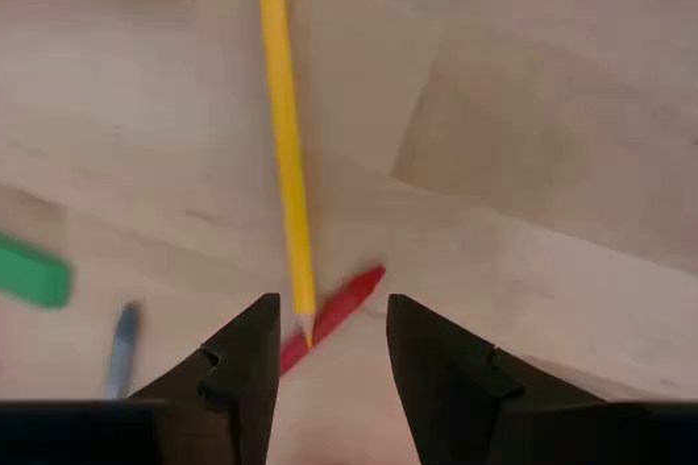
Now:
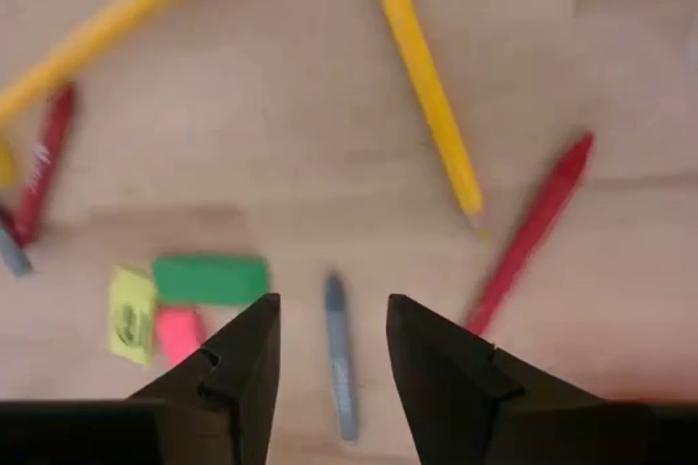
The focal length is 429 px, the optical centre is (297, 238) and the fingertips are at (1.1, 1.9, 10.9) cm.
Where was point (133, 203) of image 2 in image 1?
out of view
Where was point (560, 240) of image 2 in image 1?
[333, 344]
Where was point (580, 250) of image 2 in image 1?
[349, 357]
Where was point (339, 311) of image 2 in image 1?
[127, 341]
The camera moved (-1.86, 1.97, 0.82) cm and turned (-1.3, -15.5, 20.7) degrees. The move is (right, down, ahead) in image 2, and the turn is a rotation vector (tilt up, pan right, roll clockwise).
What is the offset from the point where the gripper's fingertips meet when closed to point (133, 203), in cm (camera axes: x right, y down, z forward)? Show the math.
Match in image 1: out of view, so can't triangulate
Estimated depth ≈ 17.3 cm
Right of the camera = (x − centre x) × depth / focal length = (133 − 297) × 17.3 / 429 = -6.6 cm
Down from the camera = (y − centre y) × depth / focal length = (203 − 238) × 17.3 / 429 = -1.4 cm
From the fingertips = (right, down, depth) − fingertips = (-6.6, -1.4, 17.3) − (1.1, 1.9, 10.9) = (-7.7, -3.3, 6.4) cm
Between the fingers? no
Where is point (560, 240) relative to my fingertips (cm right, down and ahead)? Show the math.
Match in image 1: (333, 344)
Lens distortion: small
Without the rotation = (333, 344) rotated by (1.3, 15.5, -20.7) degrees = (490, 299)
Shift in x = 490 − 560 = -70 px
Pixels from centre = 490 − 297 = 193 px
Depth = (focal length × move right − pixels from centre × move ahead) / shift = (429 × (-1.86) − 193 × 0.82) / (-70) = (-797.94 − 158.26) / (-70) = -956.2 / (-70) = 13.7 cm
Right of the camera = (x − centre x) × depth / focal length = (560 − 297) × 13.7 / 429 = 8.4 cm
Down from the camera = (y − centre y) × depth / focal length = (240 − 238) × 13.7 / 429 = 0.1 cm
From the fingertips = (right, down, depth) − fingertips = (8.4, 0.1, 13.7) − (1.1, 1.9, 10.9) = (7.3, -1.8, 2.8) cm
Between the fingers? no
